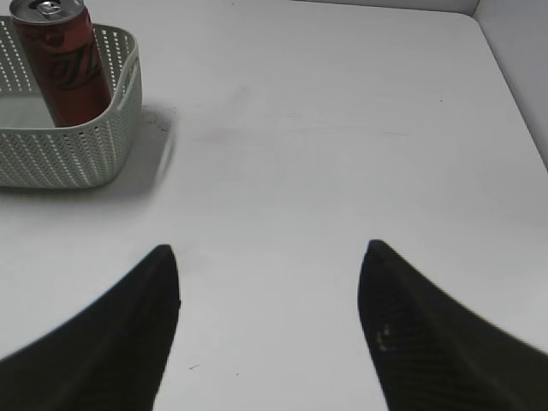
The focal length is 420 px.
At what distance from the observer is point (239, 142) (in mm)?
437

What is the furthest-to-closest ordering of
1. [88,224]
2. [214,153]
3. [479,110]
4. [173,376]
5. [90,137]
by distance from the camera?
[479,110] → [214,153] → [88,224] → [90,137] → [173,376]

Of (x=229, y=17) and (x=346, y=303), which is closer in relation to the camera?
(x=346, y=303)

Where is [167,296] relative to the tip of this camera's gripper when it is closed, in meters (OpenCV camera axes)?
(-0.027, 0.002, -0.013)

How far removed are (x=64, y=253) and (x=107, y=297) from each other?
0.293 metres

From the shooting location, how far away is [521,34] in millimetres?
510

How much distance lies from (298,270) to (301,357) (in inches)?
2.73

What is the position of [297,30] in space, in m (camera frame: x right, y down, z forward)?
(0.030, -0.218, 0.576)

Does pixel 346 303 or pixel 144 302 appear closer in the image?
pixel 144 302

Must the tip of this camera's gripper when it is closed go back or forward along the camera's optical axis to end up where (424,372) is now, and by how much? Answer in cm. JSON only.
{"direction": "back", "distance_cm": 4.2}

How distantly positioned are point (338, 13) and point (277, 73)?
172 mm

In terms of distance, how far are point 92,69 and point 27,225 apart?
14.4 cm

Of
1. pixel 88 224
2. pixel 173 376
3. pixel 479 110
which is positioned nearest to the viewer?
pixel 173 376

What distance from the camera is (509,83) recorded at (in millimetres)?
529

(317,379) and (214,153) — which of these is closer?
(317,379)

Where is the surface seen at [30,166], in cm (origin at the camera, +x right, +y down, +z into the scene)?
(-19.7, -1.9, 34.0)

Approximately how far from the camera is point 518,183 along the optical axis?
42.2 cm

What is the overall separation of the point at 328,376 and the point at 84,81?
29.5cm

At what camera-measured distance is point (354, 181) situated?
1.350 ft

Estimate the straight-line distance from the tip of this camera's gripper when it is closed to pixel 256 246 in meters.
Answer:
0.241

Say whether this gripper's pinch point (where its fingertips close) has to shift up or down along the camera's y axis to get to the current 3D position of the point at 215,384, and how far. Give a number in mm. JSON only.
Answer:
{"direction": "down", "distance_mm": 108}

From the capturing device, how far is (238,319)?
1.049 feet

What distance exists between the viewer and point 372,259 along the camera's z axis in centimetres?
10.7

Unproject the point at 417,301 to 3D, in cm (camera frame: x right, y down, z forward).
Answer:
(2.9, 2.3, 8.6)

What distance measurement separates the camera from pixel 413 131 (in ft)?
1.514

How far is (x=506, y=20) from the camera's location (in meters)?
0.545

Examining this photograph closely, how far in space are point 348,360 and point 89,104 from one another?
29.3cm
